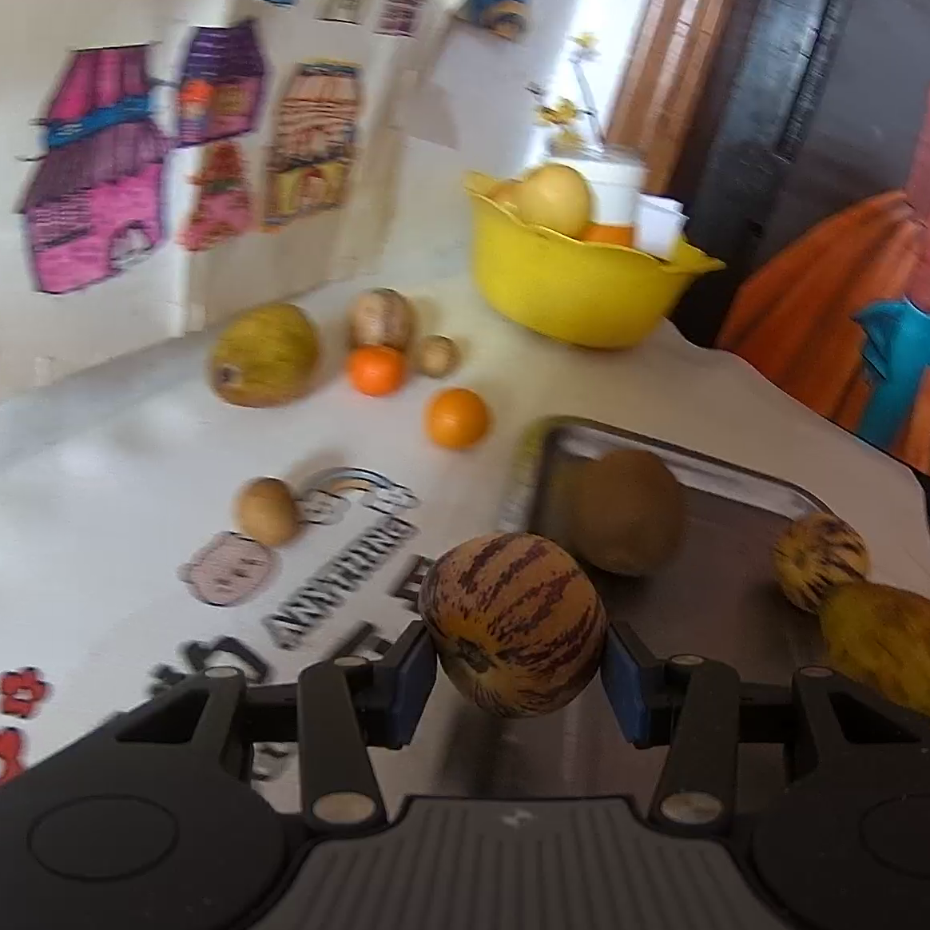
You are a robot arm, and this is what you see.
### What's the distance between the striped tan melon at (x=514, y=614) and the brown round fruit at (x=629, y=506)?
Around 0.134 m.

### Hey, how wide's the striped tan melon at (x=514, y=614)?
Around 0.042 m.

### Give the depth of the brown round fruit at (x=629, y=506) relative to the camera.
Around 0.258 m.

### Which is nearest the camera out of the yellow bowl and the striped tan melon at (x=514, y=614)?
The striped tan melon.

